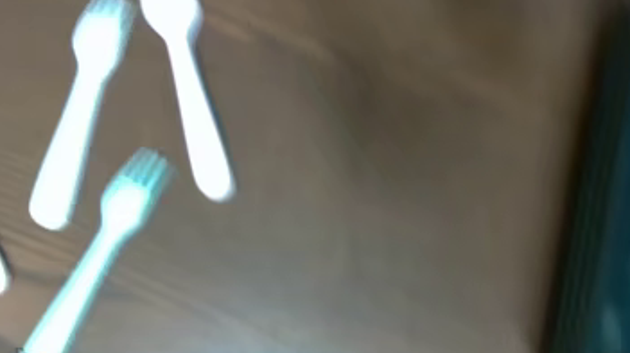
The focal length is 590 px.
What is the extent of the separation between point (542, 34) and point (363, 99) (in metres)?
0.125

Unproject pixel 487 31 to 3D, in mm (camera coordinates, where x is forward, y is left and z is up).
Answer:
(384, -113, 95)

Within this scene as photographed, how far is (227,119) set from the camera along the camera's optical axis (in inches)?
14.87

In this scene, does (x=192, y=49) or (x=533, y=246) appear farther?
(x=192, y=49)

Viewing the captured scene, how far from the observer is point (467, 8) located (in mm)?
386

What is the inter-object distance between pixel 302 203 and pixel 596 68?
0.209 meters

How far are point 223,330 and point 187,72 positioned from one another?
16.6 cm

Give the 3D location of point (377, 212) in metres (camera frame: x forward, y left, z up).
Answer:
(0.366, -0.039, -0.023)

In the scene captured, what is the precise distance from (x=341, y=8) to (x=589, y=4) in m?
0.163

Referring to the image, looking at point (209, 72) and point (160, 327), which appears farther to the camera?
point (209, 72)

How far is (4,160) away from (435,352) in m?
0.300

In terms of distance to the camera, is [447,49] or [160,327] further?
[447,49]

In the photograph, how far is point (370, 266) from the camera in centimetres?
36.1

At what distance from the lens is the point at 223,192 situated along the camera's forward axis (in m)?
0.369

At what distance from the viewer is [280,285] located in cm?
36.0

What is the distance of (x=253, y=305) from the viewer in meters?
0.359

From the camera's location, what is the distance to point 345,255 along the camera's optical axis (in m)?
0.362

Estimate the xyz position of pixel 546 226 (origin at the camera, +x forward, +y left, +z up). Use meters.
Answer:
(0.363, -0.144, -0.031)

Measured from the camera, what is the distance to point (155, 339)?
35.7 cm

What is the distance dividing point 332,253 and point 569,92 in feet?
0.605

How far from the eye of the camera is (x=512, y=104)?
1.233 feet
